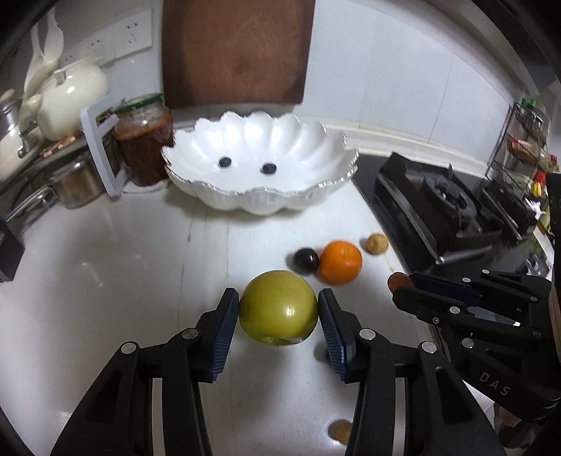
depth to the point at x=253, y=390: 5.6 in.
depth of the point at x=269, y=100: 13.6 in.
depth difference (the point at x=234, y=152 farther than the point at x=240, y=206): 5.5 in.
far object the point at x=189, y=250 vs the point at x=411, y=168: The point at x=411, y=168.
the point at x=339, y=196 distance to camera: 12.5 in.
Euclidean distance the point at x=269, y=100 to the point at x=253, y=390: 17.0 in.
